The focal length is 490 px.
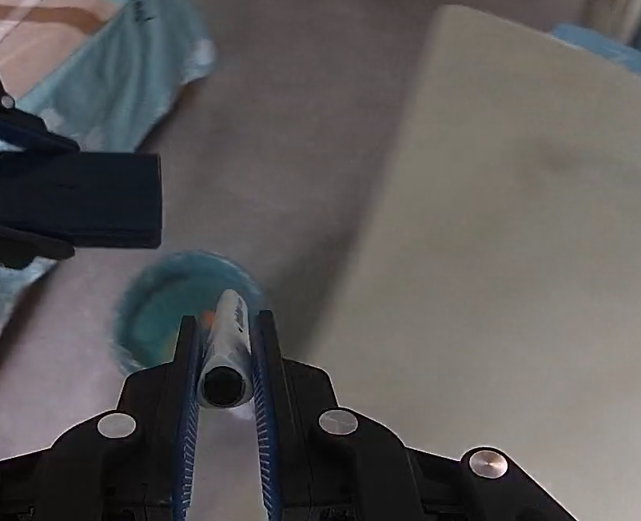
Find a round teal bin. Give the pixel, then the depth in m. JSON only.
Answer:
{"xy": [157, 305], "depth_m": 0.838}

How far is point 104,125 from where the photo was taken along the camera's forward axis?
0.968m

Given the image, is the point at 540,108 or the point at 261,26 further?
the point at 261,26

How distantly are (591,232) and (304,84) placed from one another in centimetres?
118.8

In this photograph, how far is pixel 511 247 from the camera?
0.980 ft

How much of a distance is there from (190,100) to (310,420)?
4.475ft

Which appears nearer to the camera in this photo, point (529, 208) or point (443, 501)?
point (443, 501)

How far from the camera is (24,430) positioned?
0.885 m

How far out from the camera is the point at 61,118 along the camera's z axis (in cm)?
84.3

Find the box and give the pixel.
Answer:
[109,201]

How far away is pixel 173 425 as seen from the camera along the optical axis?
8.3 cm

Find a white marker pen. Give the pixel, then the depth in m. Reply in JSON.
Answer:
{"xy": [226, 369], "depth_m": 0.107}

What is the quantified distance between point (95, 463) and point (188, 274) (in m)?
0.783

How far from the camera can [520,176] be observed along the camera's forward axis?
32.3cm

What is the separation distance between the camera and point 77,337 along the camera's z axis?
98.8 cm

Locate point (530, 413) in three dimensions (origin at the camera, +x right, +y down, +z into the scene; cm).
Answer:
(12.2, 8.8, 25.3)

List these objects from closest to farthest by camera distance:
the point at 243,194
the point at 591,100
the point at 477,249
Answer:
the point at 477,249
the point at 591,100
the point at 243,194

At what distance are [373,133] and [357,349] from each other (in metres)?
1.098

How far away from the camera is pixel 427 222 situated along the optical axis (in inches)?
11.98

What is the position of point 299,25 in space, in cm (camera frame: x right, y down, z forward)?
(-4.8, -76.6, 148.5)

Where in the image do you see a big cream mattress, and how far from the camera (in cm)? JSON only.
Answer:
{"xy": [580, 249], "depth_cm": 30.0}
